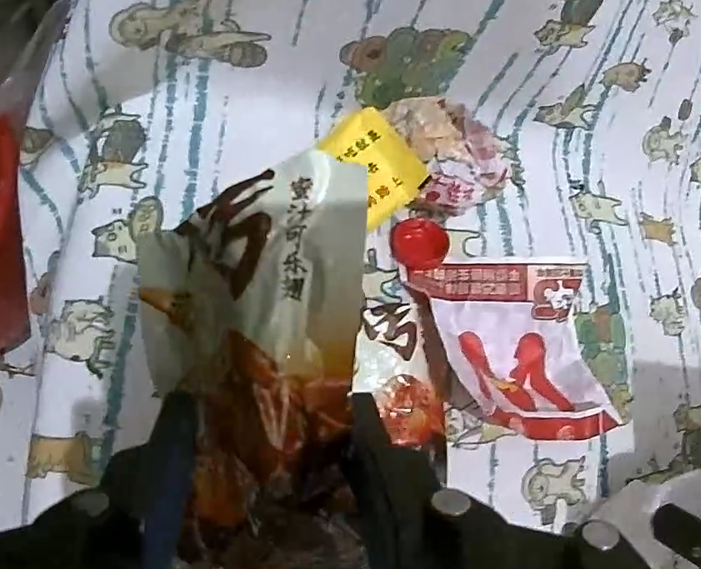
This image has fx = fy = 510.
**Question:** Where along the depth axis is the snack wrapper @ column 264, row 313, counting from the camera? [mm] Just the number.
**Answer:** 102

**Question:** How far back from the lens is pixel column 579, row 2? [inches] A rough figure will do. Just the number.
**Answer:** 9

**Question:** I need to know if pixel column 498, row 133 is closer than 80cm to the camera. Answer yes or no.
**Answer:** Yes.

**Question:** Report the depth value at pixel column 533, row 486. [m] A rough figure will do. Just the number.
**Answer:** 0.24

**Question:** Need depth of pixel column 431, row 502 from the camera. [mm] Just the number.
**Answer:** 80

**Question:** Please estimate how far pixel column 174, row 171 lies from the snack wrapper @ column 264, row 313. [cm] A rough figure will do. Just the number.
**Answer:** 18

